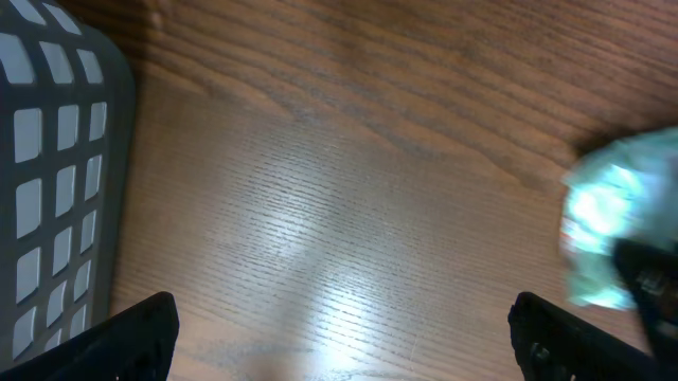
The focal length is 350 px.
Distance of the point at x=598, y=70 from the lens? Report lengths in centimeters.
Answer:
21.2
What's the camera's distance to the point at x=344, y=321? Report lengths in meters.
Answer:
0.279
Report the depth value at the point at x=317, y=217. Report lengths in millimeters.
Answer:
254
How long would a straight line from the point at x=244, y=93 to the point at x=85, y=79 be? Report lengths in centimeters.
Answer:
8.8
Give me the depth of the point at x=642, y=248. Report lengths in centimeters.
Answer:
20.2
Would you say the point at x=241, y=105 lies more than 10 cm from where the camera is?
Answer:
Yep
